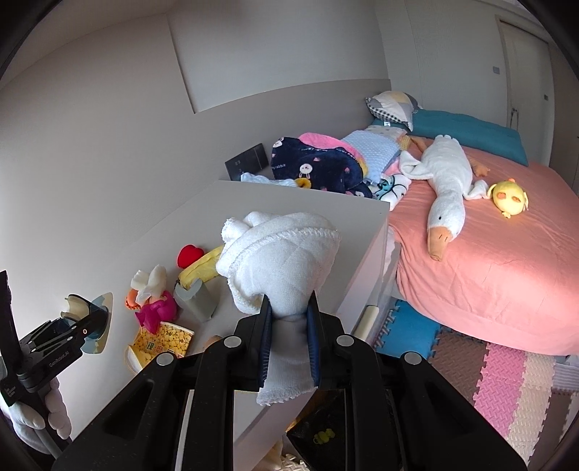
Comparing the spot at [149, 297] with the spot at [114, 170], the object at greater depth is the spot at [114, 170].
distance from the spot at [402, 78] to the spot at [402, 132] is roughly 1.415 meters
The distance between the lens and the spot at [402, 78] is 1.844 meters.
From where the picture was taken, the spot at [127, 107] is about 0.344 meters away.
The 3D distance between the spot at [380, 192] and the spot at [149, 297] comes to 0.790 meters.
